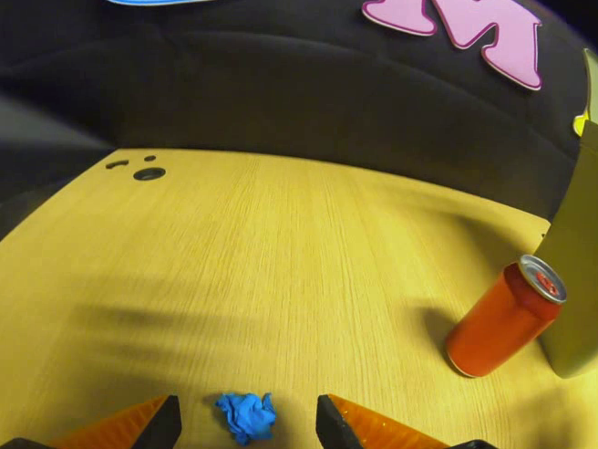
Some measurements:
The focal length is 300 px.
Query: Point (95, 143) or the wooden desktop at (247, 256), farther from camera?
Result: Point (95, 143).
Query: Which is at less depth: point (313, 294) or the crumpled paper at (247, 417)?
Result: The crumpled paper at (247, 417).
Query: Point (265, 434) or point (193, 73): which one is farther away from the camera?
Result: Point (193, 73).
Query: For this photo, is point (364, 72) or point (355, 163) closer to the camera?
Result: Point (364, 72).
